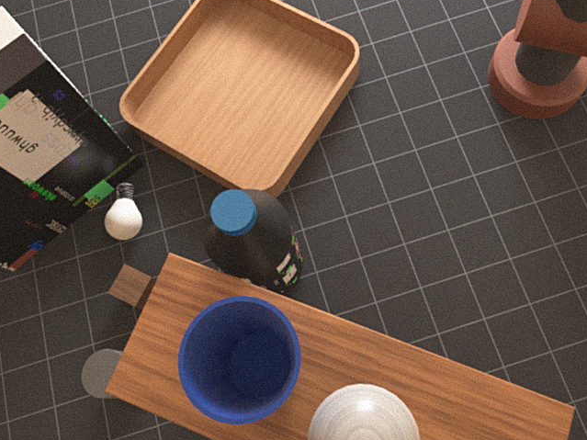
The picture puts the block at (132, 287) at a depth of 537 mm.
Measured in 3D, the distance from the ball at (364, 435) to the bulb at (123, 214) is 337 mm.
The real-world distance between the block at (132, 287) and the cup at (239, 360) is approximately 184 mm.
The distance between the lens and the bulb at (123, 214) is 555 mm.
